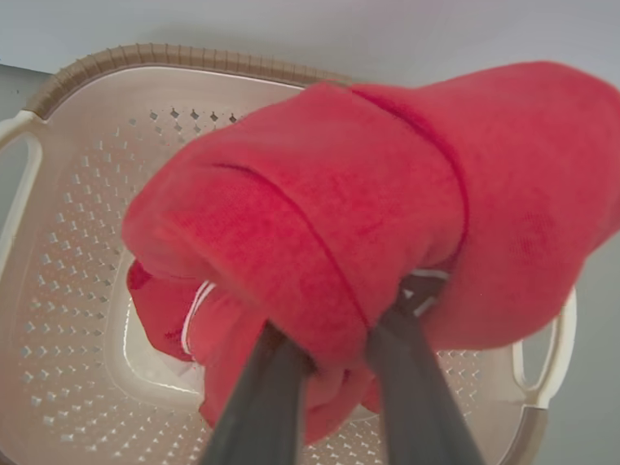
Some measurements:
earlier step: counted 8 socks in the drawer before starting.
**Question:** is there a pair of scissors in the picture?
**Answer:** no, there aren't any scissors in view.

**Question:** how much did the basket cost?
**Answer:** i can't tell its price from a photo.

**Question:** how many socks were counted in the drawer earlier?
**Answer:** 8 socks

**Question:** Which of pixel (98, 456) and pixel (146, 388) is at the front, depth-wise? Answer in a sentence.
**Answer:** Pixel (98, 456) sits closer.

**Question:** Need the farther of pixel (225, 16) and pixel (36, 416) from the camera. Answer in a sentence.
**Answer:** I'd go with pixel (225, 16).

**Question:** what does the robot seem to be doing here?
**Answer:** it looks like it's moving red fabric into or out of a laundry basket.

